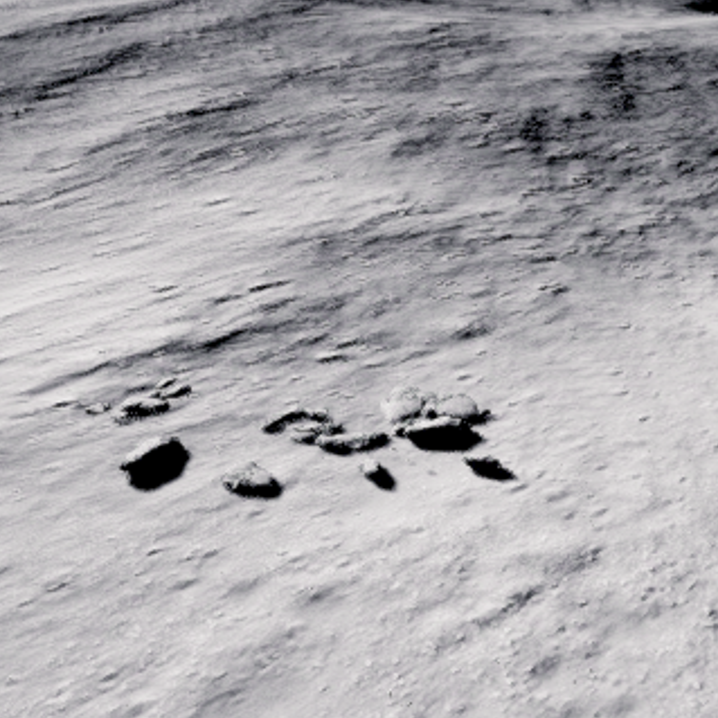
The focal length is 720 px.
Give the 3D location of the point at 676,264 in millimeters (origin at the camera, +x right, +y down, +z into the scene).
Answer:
(11826, -3517, 25052)

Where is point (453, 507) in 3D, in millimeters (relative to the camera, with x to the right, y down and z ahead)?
(1743, 2560, 12910)

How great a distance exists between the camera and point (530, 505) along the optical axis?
41.6 feet

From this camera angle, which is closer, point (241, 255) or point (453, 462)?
point (453, 462)

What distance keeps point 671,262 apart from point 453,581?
18.9 m

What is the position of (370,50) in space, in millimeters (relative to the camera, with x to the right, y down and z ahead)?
(1104, -26615, 60104)

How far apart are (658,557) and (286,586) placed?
567cm

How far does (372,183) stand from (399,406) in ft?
69.7

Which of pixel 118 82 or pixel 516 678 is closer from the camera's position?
pixel 516 678

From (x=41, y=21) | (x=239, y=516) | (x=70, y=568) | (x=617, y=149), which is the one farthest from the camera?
(x=41, y=21)

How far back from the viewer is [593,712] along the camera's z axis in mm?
8659

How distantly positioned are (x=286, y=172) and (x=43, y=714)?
32.3 meters

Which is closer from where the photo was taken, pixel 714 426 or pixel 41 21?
pixel 714 426

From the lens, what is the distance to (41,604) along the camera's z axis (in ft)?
39.1

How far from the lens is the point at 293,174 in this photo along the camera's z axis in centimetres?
3844

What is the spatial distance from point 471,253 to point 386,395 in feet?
34.4

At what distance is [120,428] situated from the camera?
17342 millimetres

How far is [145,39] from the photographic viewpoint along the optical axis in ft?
231

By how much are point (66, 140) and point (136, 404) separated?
38.5 metres

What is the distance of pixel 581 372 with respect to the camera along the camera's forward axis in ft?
58.6

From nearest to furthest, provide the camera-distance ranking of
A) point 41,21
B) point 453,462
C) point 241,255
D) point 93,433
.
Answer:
point 453,462
point 93,433
point 241,255
point 41,21

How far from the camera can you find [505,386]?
17582 mm

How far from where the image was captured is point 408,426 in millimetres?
15497
